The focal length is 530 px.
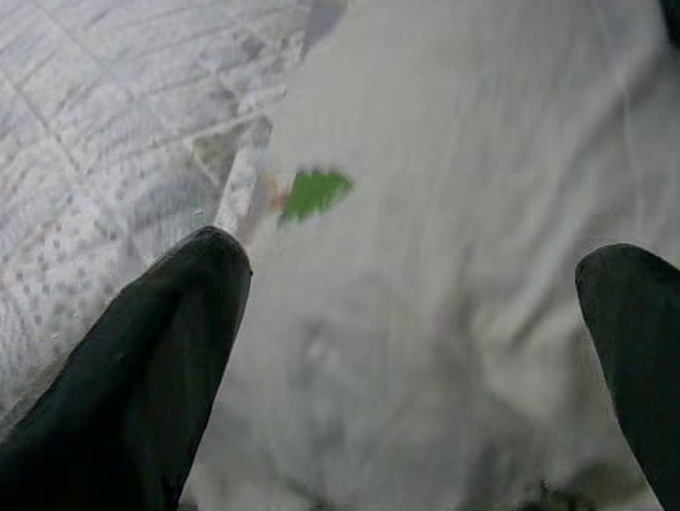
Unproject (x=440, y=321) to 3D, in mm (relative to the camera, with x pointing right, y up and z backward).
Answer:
(47, -31, -247)

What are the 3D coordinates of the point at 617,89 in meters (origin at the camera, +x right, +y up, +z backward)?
(0.152, 0.091, -0.277)

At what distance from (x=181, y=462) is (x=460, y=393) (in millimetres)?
189

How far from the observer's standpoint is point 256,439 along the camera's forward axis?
29.5 centimetres

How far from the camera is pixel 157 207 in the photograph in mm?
500

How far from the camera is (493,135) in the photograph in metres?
0.27

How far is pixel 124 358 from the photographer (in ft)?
0.21

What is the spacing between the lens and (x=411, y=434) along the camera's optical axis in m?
0.26

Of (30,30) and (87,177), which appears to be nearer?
(87,177)

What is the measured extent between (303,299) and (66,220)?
318 mm

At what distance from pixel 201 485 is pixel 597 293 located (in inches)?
11.05

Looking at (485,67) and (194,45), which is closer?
(485,67)

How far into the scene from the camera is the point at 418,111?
0.29 m

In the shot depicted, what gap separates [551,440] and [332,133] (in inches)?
8.04

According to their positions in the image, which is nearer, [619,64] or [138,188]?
[619,64]

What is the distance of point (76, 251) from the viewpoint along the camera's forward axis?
46.6 centimetres

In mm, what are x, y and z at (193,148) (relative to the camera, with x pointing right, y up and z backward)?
(-153, 113, -558)

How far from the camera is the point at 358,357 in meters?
0.26

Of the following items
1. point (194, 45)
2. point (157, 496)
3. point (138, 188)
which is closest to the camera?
point (157, 496)

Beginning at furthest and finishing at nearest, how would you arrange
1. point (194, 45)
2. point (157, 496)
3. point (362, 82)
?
point (194, 45)
point (362, 82)
point (157, 496)

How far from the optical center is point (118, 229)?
1.584 feet

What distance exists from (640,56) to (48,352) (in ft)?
1.47

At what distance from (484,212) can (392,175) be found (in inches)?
2.18
